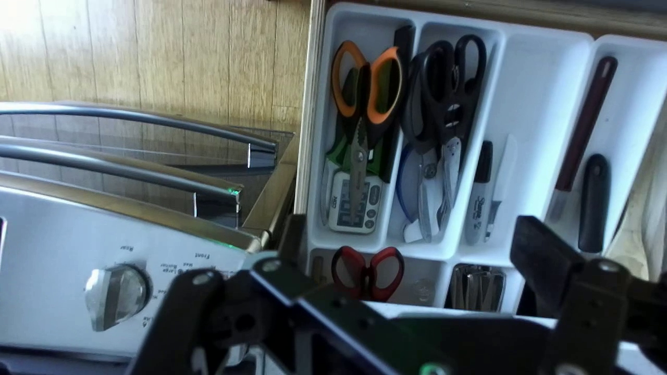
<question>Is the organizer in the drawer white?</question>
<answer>Yes, the organizer is white.</answer>
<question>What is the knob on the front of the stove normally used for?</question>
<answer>It is normally turned to control the heat of a burner.</answer>
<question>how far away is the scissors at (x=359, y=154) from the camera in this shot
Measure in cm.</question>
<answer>Roughly 45.4 cm.</answer>
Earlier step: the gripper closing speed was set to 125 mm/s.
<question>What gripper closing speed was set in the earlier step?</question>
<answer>The gripper closing speed was set to 125 mm/s.</answer>
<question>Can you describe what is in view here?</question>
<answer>An open drawer holds a white organizer with compartments of kitchen tools and other small items. To the left are a wooden floor and part of a stove with a control knob and metal handles. Dark gripper parts cover some of the bottom of the view.</answer>
